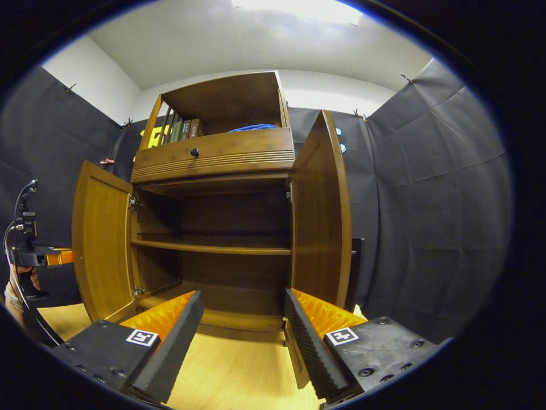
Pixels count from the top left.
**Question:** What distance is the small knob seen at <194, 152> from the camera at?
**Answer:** Its depth is about 18.8 inches.

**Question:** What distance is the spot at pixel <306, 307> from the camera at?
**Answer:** Its depth is about 4.3 inches.

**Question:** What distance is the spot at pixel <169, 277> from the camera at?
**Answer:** Its depth is about 26.8 inches.

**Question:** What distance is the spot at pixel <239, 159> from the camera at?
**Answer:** Its depth is about 19.1 inches.

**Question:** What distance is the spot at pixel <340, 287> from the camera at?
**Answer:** Its depth is about 6.3 inches.

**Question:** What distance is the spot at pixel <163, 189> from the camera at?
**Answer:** Its depth is about 23.1 inches.

